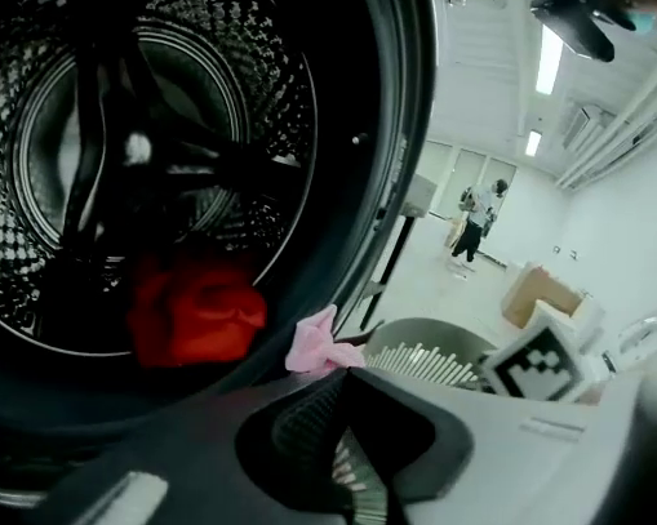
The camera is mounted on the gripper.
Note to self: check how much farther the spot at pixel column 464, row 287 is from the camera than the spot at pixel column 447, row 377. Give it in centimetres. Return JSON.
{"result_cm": 168.6}
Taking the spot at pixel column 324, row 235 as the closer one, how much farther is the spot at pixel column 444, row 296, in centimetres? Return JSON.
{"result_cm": 151.8}
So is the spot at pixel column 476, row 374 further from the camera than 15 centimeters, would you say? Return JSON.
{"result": true}
